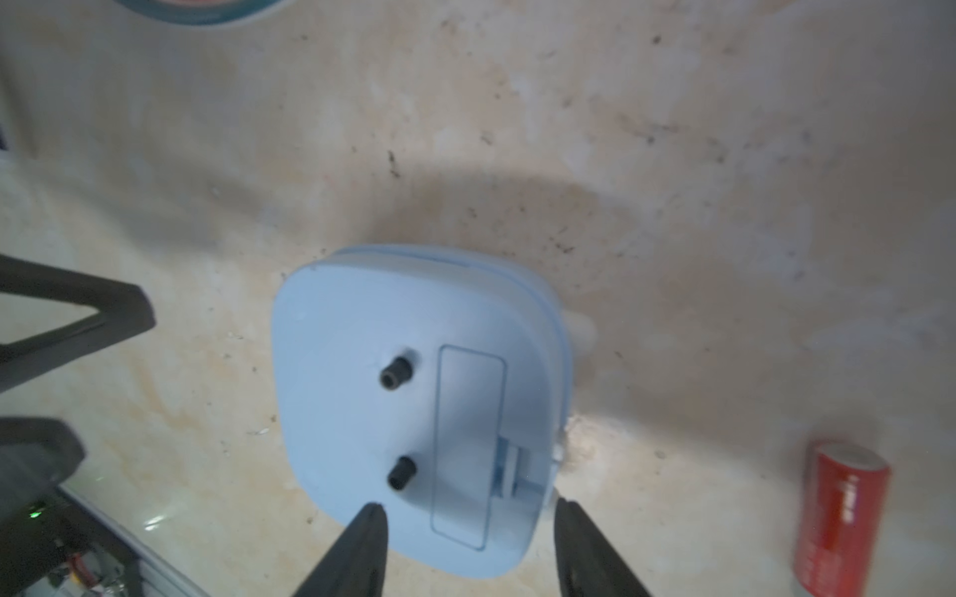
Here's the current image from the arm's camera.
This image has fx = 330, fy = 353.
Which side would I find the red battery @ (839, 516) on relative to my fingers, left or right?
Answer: Right.
